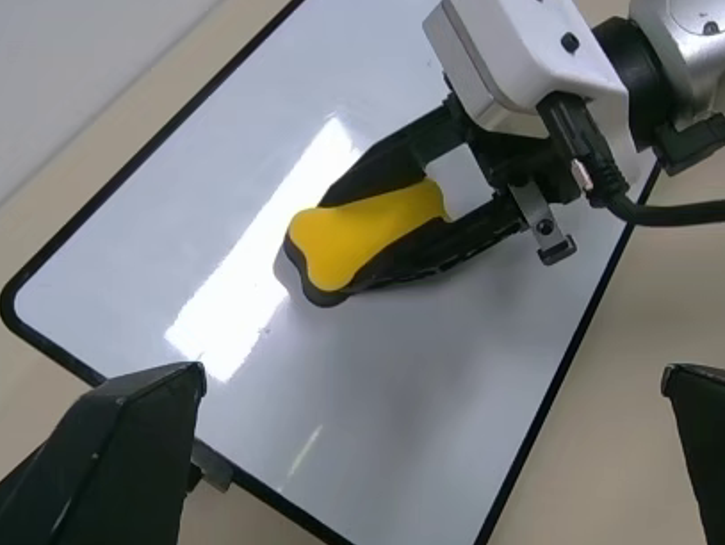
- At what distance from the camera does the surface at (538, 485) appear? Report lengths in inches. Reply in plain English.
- From the viewpoint of this photo, the surface at (538, 485) is 10.9 inches away.
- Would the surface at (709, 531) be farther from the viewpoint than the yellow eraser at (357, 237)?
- no
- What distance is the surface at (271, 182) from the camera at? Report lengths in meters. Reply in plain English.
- The depth of the surface at (271, 182) is 0.284 meters.
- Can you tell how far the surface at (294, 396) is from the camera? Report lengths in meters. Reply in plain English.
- From the viewpoint of this photo, the surface at (294, 396) is 0.258 meters away.
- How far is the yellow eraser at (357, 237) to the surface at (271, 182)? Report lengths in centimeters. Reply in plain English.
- The yellow eraser at (357, 237) and the surface at (271, 182) are 5.2 centimeters apart.
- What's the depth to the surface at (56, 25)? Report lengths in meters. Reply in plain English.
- Looking through the camera, the surface at (56, 25) is about 0.432 meters away.
